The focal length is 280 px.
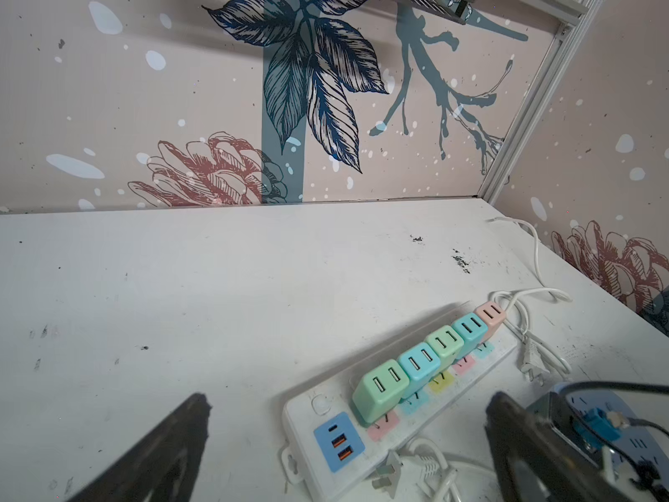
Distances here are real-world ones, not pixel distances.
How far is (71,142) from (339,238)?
1.405 ft

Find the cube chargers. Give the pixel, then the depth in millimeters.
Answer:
(428, 356), 269 millimeters

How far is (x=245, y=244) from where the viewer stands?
1.499 ft

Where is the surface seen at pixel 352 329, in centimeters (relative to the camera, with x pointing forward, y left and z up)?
(37.1, -2.4, -9.5)

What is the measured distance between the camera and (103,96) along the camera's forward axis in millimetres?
415

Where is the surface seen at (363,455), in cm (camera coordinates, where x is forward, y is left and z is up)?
(23.8, -2.5, -15.9)

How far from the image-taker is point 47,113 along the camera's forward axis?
404 mm

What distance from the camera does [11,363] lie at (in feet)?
0.903

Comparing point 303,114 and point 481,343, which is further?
point 303,114

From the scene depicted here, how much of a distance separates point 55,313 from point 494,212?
2.782ft

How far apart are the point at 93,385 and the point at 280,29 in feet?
1.630

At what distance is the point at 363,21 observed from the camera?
478 mm

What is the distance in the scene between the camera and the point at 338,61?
1.647 ft

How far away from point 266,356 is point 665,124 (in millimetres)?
763

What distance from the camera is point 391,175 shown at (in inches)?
27.06

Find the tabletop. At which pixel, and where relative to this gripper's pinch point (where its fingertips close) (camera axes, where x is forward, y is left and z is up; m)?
[164,304], offset (0.255, 0.207, -0.011)

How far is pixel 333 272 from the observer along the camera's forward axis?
446 mm

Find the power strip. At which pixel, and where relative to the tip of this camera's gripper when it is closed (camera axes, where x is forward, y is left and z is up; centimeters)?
(484, 364), offset (23.2, -17.5, -7.6)

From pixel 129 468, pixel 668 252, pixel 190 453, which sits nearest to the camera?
pixel 129 468

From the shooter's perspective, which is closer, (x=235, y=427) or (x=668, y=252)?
(x=235, y=427)
